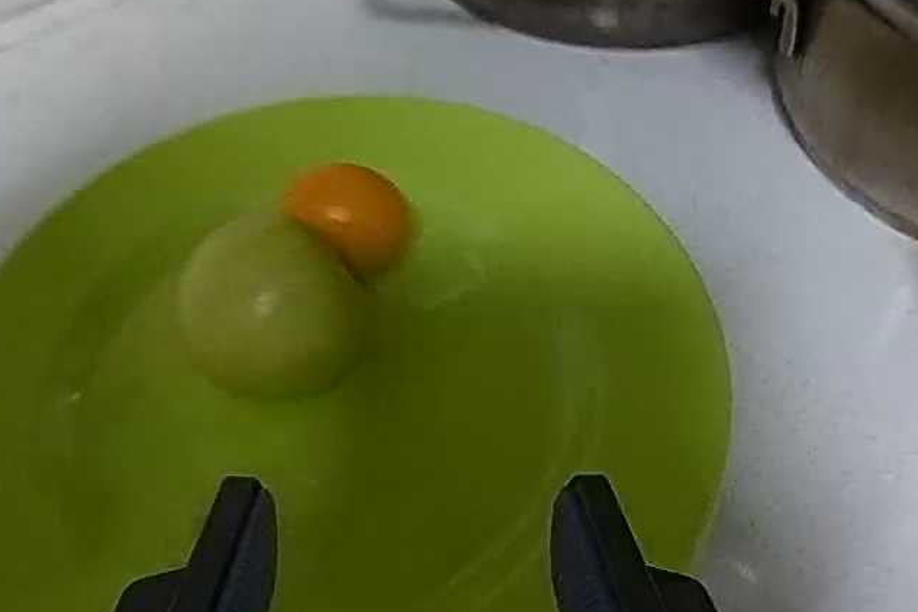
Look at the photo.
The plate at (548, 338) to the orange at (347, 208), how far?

0.067 metres

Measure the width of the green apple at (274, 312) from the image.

0.051 metres

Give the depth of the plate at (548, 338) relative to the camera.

0.250 metres

